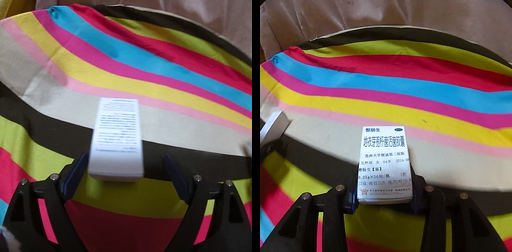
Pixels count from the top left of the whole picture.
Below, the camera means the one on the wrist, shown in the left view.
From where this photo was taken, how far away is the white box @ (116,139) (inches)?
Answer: 3.9
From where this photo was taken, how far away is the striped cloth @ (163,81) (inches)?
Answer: 8.9
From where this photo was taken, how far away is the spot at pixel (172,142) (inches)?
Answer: 5.7
